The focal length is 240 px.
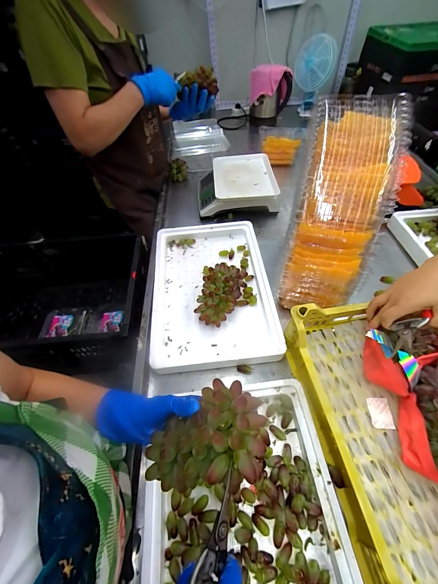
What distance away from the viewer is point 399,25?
114.8cm

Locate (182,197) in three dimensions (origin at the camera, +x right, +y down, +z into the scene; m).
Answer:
(-0.148, -0.384, 0.987)

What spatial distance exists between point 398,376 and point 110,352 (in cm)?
69.9

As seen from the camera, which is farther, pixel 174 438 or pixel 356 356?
pixel 356 356

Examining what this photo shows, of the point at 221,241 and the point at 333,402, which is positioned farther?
the point at 221,241

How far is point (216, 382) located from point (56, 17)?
870 millimetres

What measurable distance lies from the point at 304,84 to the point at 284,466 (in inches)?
62.96

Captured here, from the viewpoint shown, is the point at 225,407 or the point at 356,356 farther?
the point at 356,356

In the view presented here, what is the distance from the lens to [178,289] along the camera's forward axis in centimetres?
67.6

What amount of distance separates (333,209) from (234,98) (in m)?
1.32

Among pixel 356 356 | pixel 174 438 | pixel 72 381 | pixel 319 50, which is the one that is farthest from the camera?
pixel 319 50

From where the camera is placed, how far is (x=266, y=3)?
3.311 ft

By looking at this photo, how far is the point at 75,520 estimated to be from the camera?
0.583 feet

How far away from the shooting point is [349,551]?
34.4 cm

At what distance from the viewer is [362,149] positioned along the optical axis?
462mm

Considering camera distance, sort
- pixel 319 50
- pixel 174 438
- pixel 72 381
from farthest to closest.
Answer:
pixel 319 50 → pixel 72 381 → pixel 174 438

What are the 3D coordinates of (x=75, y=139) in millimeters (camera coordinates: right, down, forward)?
(-410, -434, 690)

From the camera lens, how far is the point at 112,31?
27.78 inches

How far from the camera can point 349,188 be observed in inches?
18.19

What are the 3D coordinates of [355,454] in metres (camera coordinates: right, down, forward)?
(0.232, 0.276, 0.411)

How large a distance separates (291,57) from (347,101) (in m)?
1.11

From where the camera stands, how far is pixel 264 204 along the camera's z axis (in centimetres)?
82.7

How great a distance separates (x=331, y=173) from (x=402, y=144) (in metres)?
0.14
